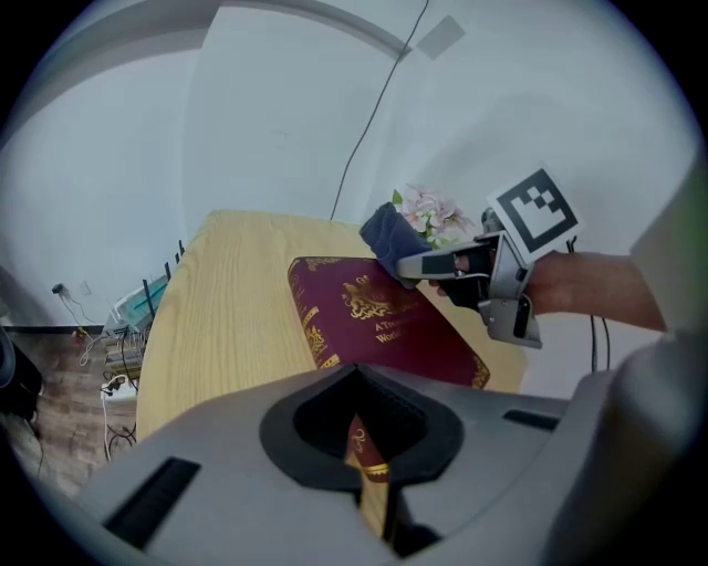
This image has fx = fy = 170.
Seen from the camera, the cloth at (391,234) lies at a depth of 19.1 cm.
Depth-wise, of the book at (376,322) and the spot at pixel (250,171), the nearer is the book at (376,322).
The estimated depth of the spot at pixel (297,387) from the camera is 7.2 cm.
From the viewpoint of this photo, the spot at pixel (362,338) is 13.6 cm away.
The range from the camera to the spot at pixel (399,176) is 58.7 cm.
